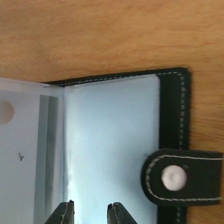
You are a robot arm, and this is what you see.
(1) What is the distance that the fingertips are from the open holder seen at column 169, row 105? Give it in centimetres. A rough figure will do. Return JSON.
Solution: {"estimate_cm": 6}
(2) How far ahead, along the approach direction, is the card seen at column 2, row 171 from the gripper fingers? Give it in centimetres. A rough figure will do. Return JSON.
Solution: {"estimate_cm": 2}
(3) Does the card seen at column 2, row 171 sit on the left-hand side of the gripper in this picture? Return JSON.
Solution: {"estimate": true}
